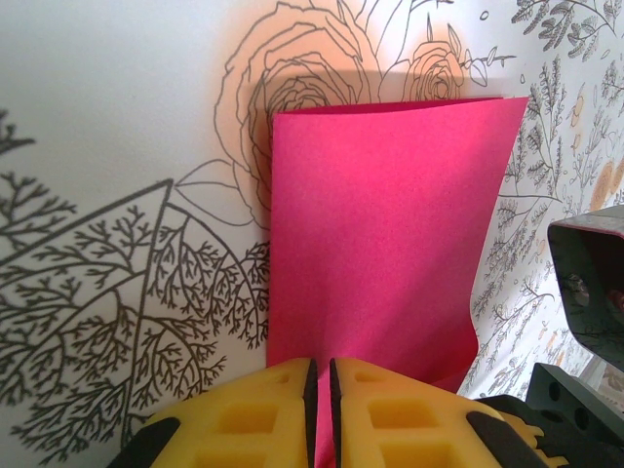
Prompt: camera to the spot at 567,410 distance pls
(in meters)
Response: 0.126m.

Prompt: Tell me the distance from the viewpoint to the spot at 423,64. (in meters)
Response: 0.090m.

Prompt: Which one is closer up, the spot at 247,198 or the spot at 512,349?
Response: The spot at 247,198.

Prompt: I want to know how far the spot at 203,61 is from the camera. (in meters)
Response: 0.056m.

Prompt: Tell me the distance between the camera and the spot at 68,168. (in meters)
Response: 0.049m.

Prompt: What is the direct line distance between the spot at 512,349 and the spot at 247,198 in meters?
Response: 0.206m.

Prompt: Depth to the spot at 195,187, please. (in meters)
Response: 0.061m.

